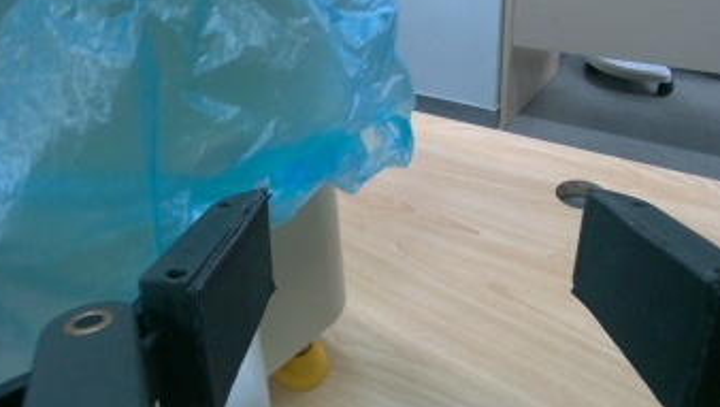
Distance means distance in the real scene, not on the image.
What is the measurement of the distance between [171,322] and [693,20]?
152.4 centimetres

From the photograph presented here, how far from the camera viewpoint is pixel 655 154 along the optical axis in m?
1.466

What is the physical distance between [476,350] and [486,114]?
1.519 m

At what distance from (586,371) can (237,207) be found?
29.5 centimetres

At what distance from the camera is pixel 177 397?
0.073 metres

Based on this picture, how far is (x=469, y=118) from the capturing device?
5.841 ft

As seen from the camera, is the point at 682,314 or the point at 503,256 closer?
the point at 682,314

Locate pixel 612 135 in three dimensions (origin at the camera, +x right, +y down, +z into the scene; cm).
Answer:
(89.9, -24.2, 158.6)

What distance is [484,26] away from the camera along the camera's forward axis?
1537mm

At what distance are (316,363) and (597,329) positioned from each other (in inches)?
7.89

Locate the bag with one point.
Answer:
(126, 92)

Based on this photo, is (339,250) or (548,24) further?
(548,24)

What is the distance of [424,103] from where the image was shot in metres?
1.882

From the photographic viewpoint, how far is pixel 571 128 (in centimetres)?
165.6

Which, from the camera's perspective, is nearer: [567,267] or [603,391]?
[603,391]

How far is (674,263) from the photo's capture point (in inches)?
2.79

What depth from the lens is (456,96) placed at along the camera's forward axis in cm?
177.1

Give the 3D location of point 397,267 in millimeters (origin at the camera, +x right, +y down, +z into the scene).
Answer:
(33, 55, 401)
